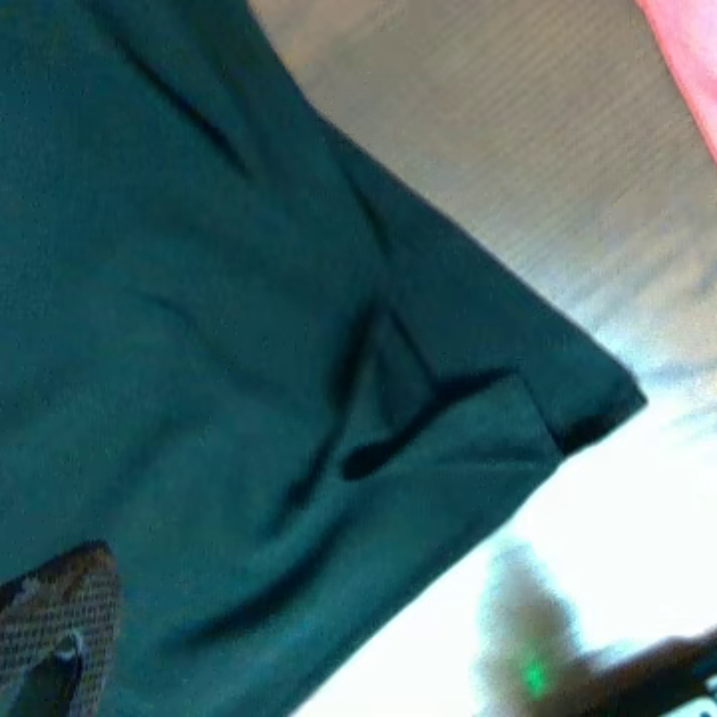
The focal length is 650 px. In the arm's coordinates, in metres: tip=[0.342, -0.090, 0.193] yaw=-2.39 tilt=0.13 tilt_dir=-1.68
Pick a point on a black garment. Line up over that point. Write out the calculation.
Black garment: at (168, 347)
Spot straight below the gripper: (386, 280)
Offset right in the picture ≈ -0.099 m
Offset up in the picture ≈ -0.030 m
Picture right, in the arm's axes = (cos(yaw), sin(yaw)) = (cos(-2.39), sin(-2.39)) = (-0.731, -0.683)
Picture up, in the arm's axes = (-sin(yaw), cos(yaw)) = (0.683, -0.731)
Move = offset right · picture right + offset up · picture up = -0.099 · (-0.731, -0.683) + (-0.030) · (0.683, -0.731) = (0.052, 0.090) m
Target = tip + move = (0.342, -0.090) + (0.052, 0.090) = (0.394, 0.000) m
Distance to move = √(0.052² + 0.090²) = 0.104 m
Lined up to begin with (within 0.02 m)? 0.104 ≥ 0.02, so no
